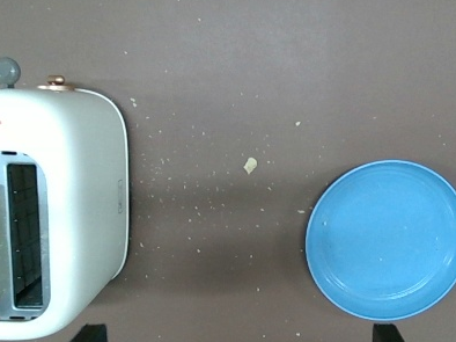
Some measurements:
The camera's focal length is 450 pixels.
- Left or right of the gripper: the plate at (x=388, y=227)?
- right
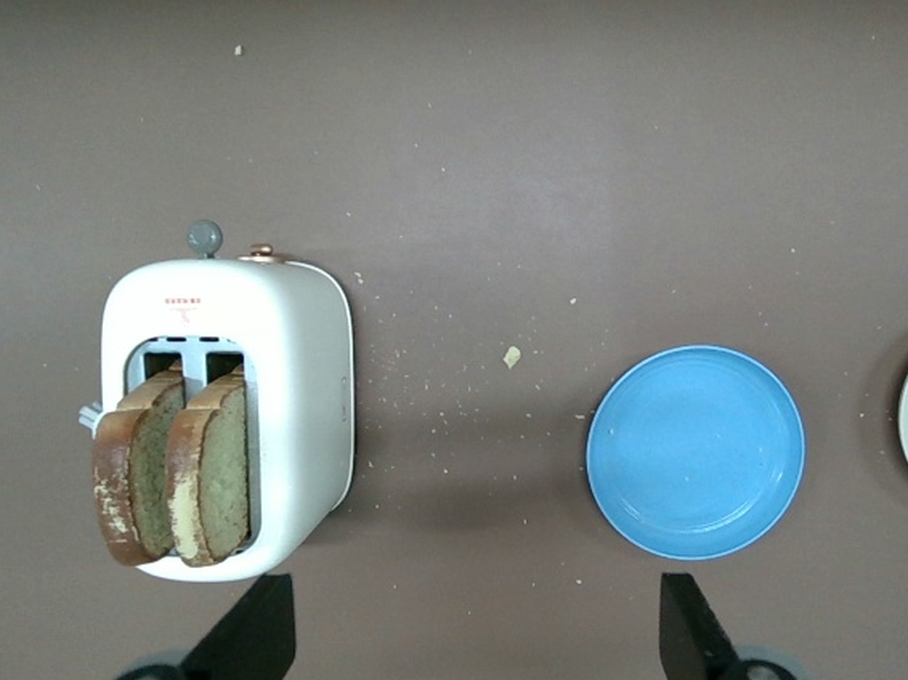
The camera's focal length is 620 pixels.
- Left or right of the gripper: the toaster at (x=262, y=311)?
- left
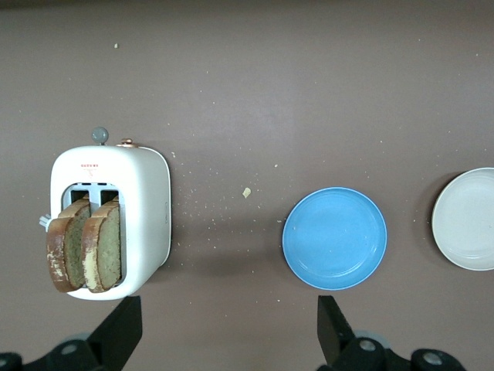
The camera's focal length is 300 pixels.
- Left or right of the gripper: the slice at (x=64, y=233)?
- left
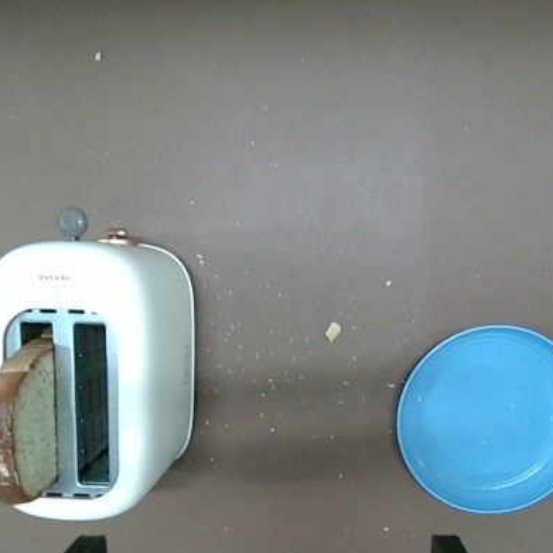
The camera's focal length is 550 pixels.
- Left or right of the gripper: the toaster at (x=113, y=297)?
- left
